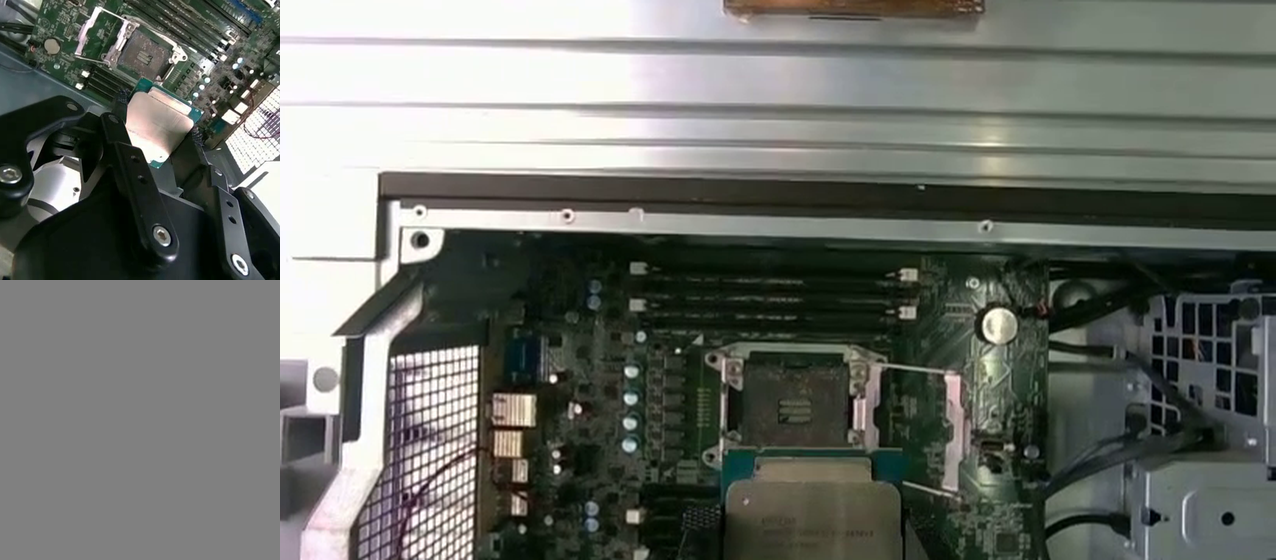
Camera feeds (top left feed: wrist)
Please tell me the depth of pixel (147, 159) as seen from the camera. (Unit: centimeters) about 15.7 centimeters
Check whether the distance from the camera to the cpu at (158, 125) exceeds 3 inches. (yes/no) yes
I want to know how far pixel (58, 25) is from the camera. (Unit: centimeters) about 29.4 centimeters
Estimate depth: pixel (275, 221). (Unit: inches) about 3.8 inches
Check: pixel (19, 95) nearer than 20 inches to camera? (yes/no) yes
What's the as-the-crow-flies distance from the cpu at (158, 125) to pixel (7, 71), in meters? about 0.238 meters
